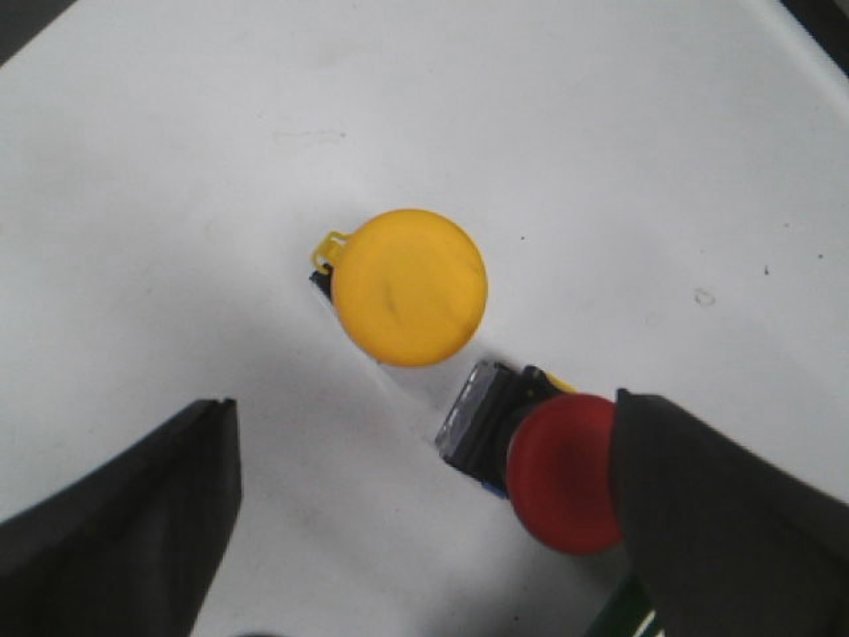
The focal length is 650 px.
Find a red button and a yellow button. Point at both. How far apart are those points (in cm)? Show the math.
Red button: at (559, 461), depth ~ 16.4 cm
Yellow button: at (407, 272), depth ~ 15.9 cm
Gap across the image ~ 6.1 cm
Depth gap = 16.4 - 15.9 = 0.5 cm
Straight-line distance = sqrt(gap across the image**2 + depth gap**2) = sqrt(6.1**2 + 0.5**2) = 6.1 cm
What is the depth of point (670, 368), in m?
0.255
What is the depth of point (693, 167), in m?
0.261
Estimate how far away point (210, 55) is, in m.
0.223
